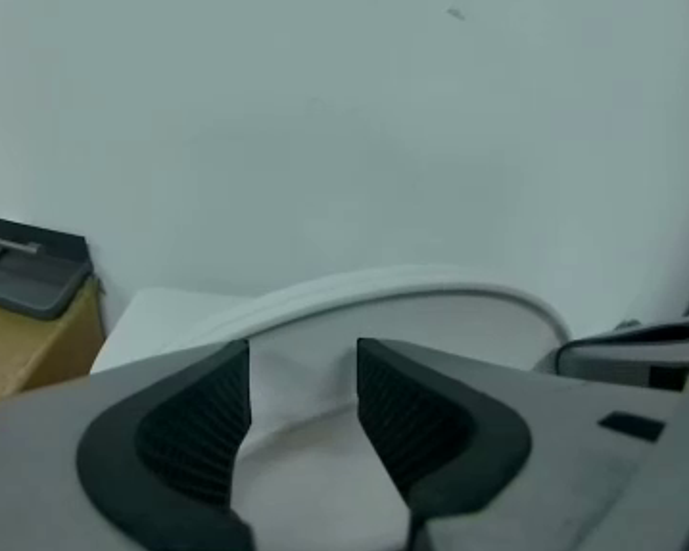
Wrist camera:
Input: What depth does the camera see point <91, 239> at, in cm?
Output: Roughly 26.3 centimeters from the viewpoint.
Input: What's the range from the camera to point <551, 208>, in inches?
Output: Roughly 16.8 inches from the viewpoint.
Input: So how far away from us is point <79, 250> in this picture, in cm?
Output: The depth is 26.6 centimeters.
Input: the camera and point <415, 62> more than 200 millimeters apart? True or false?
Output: true
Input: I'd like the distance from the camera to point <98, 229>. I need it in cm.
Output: About 26.1 centimeters.
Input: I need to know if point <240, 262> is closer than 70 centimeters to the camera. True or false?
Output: true
